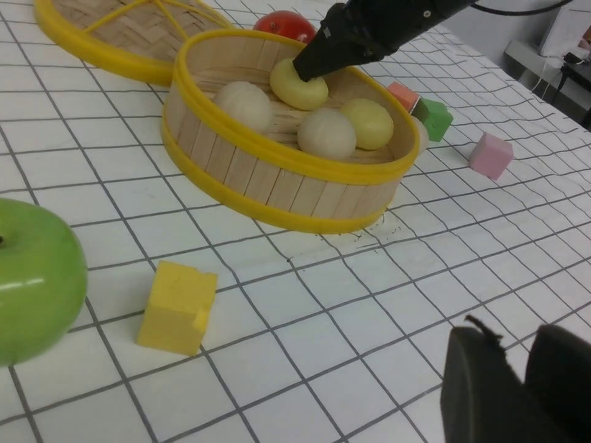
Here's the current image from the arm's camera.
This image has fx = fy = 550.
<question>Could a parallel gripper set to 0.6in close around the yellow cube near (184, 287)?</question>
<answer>Nope.</answer>
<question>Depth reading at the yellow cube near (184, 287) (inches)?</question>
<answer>~12.0in.</answer>
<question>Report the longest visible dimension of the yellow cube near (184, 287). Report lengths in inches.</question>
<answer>~1.9in.</answer>
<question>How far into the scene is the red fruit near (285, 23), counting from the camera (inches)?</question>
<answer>~22.1in.</answer>
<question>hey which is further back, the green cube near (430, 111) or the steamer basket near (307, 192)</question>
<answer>The green cube.</answer>
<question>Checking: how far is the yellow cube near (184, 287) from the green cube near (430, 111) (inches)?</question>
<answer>~16.3in.</answer>
